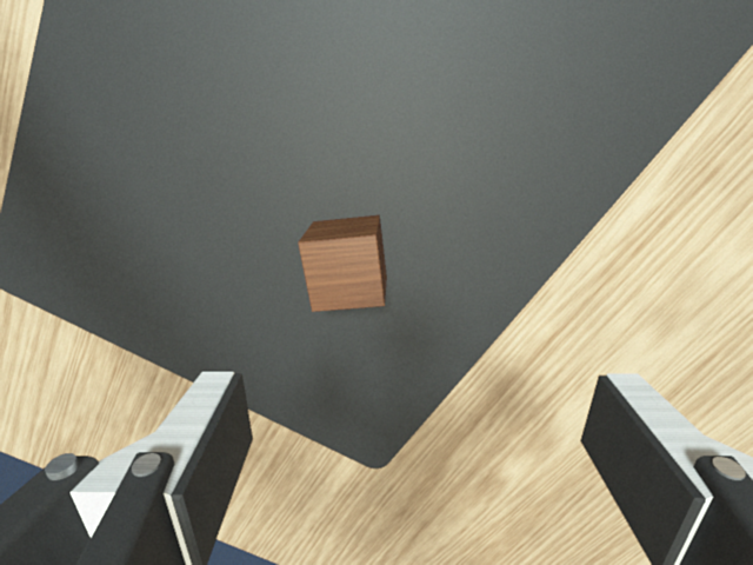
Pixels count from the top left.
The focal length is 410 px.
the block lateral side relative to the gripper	left
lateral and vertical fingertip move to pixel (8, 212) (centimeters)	left by 25, up by 0
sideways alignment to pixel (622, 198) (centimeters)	right by 13
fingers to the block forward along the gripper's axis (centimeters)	12
